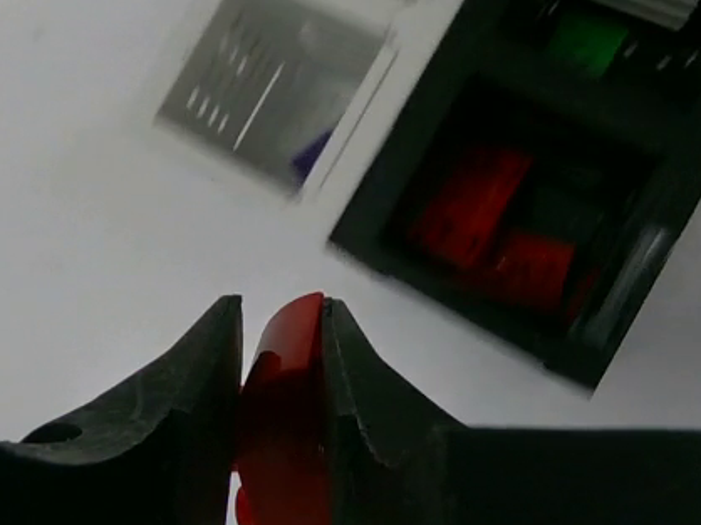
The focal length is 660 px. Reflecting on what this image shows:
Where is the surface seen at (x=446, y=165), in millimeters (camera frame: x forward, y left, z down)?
(288, -41, -42)

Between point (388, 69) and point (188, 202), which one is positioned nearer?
point (388, 69)

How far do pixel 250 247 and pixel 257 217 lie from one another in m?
0.019

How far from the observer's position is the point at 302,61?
359mm

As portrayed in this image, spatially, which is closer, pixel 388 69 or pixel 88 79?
pixel 388 69

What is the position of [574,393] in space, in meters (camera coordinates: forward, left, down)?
(0.351, -0.115, 0.067)

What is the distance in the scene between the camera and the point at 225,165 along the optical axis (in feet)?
0.862

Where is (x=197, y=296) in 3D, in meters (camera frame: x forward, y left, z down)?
(0.396, 0.093, 0.020)

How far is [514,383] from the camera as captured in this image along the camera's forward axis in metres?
0.357

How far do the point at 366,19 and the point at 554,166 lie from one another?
0.111m

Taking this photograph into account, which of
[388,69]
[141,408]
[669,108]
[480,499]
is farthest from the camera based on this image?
[388,69]

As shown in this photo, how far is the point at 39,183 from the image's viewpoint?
0.427 m

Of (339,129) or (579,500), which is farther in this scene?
(339,129)

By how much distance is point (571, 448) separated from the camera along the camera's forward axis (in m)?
0.035

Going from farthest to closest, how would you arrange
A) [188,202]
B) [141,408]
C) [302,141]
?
1. [188,202]
2. [302,141]
3. [141,408]

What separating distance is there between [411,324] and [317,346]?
257mm

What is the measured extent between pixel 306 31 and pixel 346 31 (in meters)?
0.035

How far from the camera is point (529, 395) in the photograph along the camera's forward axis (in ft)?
1.164

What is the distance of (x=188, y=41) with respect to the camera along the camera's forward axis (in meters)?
0.272

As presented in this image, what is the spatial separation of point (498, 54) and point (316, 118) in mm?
152

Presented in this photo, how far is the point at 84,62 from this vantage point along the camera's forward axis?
0.432 m

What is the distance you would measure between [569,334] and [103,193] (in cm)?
30.8

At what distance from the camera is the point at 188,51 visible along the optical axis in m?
0.271
